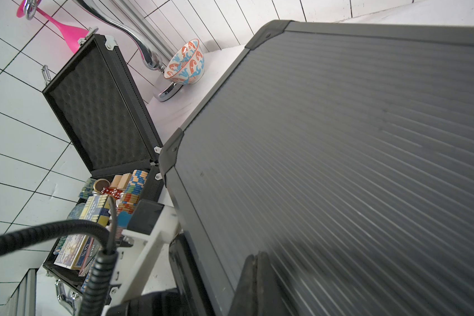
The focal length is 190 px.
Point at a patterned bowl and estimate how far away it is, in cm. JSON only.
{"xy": [186, 64], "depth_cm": 47.6}
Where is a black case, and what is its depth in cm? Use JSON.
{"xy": [103, 107], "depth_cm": 37.7}
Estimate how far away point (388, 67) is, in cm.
11.5
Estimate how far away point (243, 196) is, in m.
0.13
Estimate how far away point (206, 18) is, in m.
0.47
